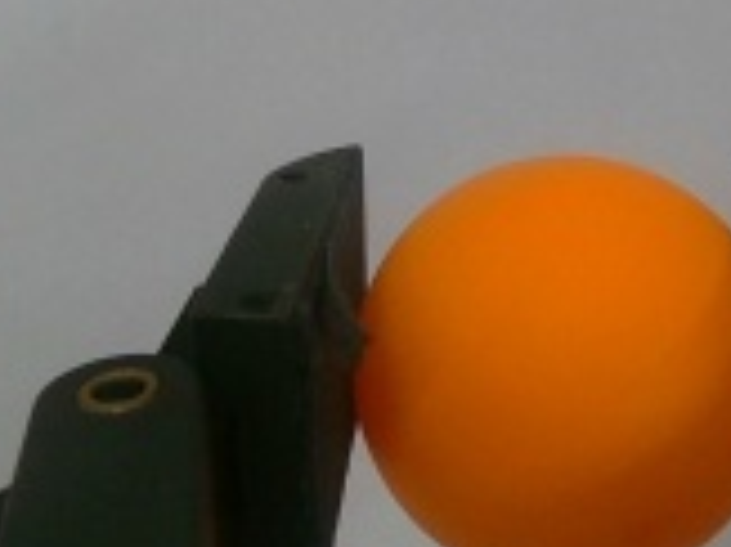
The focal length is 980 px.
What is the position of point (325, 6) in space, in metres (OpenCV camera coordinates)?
(-0.010, -0.072, 0.260)

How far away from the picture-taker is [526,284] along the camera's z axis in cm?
8.8

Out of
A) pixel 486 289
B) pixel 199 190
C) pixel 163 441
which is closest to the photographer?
pixel 163 441

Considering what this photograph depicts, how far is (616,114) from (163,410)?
7.86 inches

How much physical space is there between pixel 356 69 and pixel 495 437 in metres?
0.179

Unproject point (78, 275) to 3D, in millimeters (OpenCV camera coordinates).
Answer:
(-63, 0, 225)

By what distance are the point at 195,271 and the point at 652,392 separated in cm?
15.6

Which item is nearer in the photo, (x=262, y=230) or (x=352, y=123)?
(x=262, y=230)

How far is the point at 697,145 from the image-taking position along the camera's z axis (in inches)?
9.67

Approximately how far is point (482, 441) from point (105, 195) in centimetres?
16.6

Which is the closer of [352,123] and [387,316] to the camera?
[387,316]

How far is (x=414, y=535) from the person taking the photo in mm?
203

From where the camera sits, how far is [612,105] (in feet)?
0.819

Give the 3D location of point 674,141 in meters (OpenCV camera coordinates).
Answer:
(0.081, -0.034, 0.246)

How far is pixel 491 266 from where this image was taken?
0.090m

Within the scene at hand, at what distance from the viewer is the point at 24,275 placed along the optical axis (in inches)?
8.84

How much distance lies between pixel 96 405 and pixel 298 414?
0.050ft

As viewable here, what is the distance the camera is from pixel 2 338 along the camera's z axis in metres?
0.218

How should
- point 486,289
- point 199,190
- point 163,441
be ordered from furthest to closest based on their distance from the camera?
point 199,190
point 486,289
point 163,441

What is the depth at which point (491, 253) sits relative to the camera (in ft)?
0.299

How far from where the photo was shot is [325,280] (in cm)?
8.8
